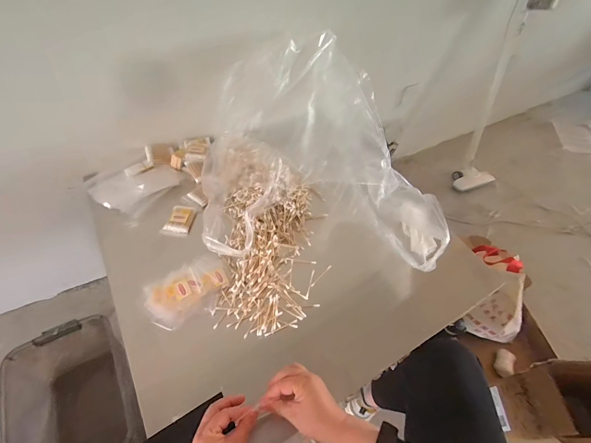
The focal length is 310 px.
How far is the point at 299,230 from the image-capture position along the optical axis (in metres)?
0.749

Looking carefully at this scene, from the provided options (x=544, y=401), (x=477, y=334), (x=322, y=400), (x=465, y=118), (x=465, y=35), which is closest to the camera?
(x=322, y=400)

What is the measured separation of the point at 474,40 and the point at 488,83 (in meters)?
0.181

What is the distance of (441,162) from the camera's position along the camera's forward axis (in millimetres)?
1450

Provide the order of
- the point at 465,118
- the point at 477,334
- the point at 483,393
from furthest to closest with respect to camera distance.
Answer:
the point at 465,118 > the point at 477,334 > the point at 483,393

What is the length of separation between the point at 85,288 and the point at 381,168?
1.058 m

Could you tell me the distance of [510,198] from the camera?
1458 millimetres

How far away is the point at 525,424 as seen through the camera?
0.723 m

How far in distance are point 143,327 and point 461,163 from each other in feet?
4.869

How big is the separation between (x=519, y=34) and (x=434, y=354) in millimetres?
1267

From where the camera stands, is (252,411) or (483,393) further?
(483,393)

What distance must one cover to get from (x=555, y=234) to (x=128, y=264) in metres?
1.492

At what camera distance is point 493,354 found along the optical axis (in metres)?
1.015

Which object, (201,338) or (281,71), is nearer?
(201,338)

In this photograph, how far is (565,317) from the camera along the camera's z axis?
3.688 feet

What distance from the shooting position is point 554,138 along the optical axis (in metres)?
1.720

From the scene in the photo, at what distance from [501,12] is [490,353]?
1208mm

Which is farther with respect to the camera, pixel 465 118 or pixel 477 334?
pixel 465 118

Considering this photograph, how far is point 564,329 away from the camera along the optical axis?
1097 millimetres

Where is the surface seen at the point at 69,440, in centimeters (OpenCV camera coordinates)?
(-63.3, 61.4, 85.8)

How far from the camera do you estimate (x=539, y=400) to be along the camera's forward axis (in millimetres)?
690

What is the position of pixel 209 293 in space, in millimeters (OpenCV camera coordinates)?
(-176, 149, 627)

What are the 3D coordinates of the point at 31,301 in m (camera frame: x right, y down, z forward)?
(-0.882, 0.267, 1.022)
